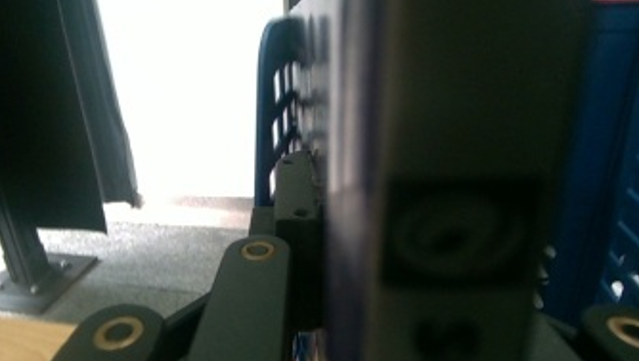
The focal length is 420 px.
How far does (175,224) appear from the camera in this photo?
5.540 ft

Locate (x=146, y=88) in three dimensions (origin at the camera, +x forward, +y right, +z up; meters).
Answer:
(1.600, -0.690, 0.366)

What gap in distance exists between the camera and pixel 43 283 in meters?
1.317

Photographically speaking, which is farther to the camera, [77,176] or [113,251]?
[113,251]

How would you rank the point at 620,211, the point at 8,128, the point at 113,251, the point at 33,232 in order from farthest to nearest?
the point at 113,251 → the point at 33,232 → the point at 8,128 → the point at 620,211

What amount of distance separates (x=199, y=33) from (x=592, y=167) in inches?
58.74

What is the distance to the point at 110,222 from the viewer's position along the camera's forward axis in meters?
1.701

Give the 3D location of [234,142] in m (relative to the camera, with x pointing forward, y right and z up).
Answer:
(1.654, -0.344, 0.155)

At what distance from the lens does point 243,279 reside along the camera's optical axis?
68mm

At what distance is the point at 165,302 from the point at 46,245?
2.080 feet

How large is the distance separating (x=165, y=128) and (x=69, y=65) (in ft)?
1.870

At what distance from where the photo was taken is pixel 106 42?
153.0 cm

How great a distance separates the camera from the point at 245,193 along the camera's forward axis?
1.743 metres

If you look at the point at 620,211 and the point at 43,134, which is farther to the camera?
the point at 43,134

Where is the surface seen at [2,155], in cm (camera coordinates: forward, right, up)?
(120.0, -96.6, 7.5)

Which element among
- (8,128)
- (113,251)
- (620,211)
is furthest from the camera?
(113,251)

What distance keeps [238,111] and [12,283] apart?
37.86 inches

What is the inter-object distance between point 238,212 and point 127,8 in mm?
910

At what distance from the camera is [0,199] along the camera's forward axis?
121.2 cm

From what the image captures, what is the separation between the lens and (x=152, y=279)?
4.512 feet

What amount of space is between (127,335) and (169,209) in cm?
186.7

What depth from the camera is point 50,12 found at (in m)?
1.052

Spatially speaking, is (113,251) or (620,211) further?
(113,251)
